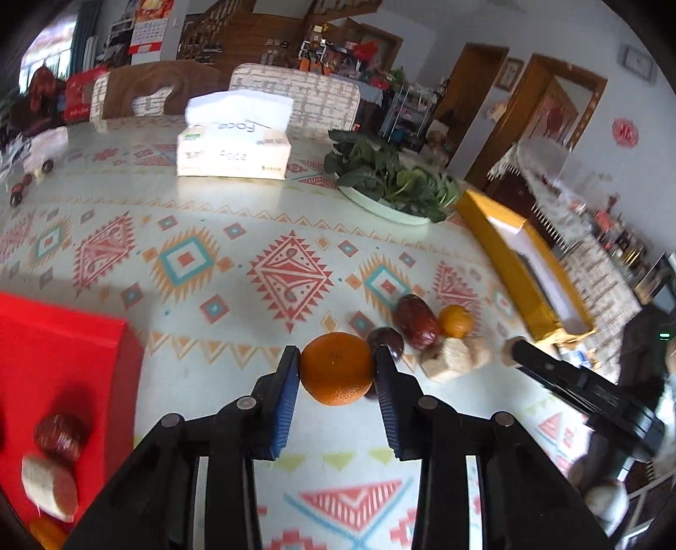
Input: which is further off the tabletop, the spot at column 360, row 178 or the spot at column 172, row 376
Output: spot at column 360, row 178
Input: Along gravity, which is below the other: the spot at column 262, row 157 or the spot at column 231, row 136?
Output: spot at column 262, row 157
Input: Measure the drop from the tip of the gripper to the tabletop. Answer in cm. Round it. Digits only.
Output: 5
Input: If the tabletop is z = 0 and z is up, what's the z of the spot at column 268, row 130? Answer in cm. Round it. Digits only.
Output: 6
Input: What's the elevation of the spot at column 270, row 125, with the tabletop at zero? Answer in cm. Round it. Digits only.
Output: 6
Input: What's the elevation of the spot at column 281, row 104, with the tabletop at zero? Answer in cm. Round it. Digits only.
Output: 9
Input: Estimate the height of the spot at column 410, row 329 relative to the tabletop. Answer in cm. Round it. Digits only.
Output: 2
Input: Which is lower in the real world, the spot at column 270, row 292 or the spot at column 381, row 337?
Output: spot at column 270, row 292
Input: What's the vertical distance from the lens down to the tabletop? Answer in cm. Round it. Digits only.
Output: 16
